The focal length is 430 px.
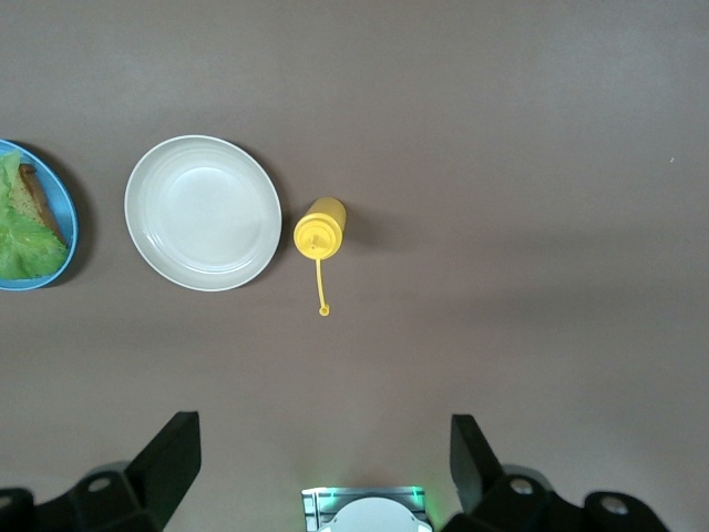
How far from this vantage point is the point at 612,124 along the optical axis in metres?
0.517

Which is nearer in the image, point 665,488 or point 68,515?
point 68,515

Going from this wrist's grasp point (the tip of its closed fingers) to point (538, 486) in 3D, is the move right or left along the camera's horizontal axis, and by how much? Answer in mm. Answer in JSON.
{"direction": "right", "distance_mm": 55}

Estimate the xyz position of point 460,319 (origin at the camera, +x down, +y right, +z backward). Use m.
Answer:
(0.072, 0.143, -0.597)

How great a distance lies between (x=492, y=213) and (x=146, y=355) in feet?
1.729

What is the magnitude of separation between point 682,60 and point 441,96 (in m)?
0.281

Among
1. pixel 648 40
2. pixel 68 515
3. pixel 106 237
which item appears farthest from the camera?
pixel 106 237

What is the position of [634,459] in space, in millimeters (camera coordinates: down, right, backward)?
(298, 430, -659)

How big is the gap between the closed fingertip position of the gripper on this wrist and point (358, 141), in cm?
42.5

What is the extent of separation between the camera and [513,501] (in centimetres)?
9.8

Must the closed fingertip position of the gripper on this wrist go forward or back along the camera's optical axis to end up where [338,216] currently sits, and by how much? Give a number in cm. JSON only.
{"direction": "forward", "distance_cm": 29.9}

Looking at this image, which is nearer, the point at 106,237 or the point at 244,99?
the point at 244,99

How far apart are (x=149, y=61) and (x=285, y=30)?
0.554 ft

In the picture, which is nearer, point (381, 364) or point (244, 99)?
point (244, 99)

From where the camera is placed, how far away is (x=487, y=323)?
0.598 meters

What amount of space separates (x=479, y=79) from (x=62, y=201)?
21.53 inches

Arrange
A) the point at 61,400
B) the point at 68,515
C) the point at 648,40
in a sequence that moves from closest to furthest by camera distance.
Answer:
1. the point at 68,515
2. the point at 648,40
3. the point at 61,400

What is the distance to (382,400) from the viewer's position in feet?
2.094

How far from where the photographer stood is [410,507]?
695 millimetres

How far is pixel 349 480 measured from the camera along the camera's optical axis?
683mm

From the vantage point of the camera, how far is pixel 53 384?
64.3 cm

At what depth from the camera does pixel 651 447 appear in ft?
2.137

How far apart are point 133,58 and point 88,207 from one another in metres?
0.201

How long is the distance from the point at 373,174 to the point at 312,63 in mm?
149

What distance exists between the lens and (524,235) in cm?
55.9

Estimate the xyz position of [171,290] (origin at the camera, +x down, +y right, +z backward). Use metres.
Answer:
(0.032, -0.259, -0.595)

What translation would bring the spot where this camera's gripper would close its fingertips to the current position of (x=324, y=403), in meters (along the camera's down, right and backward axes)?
(0.144, -0.039, -0.478)
